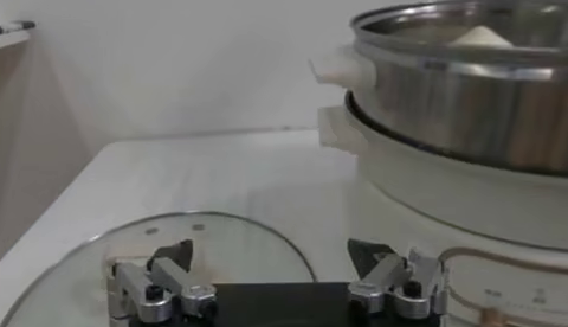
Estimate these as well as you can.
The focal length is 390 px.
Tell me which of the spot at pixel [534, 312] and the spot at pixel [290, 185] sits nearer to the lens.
spot at pixel [534, 312]
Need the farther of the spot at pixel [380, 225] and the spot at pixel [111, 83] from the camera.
spot at pixel [111, 83]
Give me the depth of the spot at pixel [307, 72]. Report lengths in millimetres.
661
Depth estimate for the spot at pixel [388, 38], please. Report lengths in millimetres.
275
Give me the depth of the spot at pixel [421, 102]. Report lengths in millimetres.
269
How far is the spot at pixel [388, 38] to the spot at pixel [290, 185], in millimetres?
291
